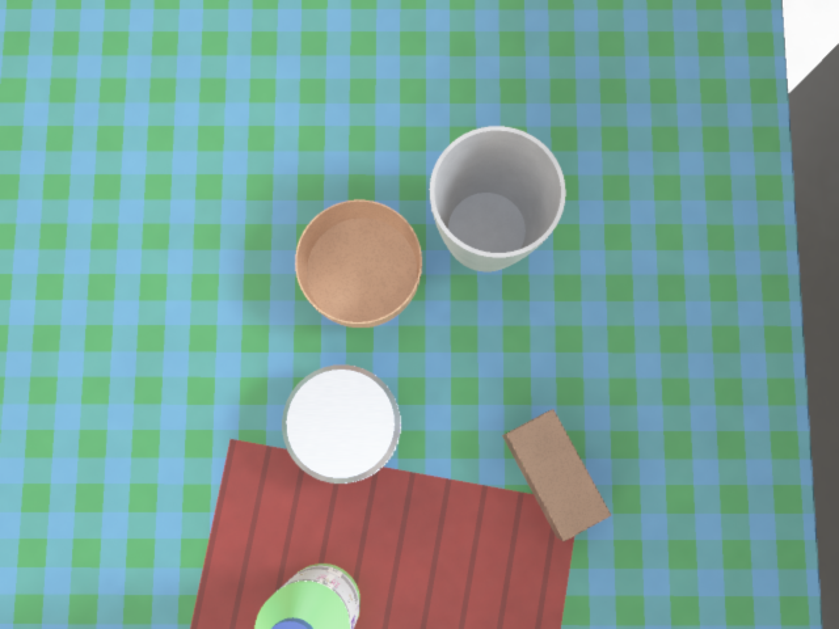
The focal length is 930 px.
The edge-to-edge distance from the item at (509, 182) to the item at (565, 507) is 10.8 centimeters.
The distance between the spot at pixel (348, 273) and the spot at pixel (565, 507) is 23.8 centimeters.
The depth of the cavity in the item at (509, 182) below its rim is 10.4 centimeters.
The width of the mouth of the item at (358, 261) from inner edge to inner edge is 9.0 centimeters.
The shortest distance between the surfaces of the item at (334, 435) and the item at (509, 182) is 10.4 centimeters.
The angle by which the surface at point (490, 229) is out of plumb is 90 degrees.
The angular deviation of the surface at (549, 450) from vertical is 90 degrees.
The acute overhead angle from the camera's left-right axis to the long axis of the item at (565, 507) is 62 degrees.
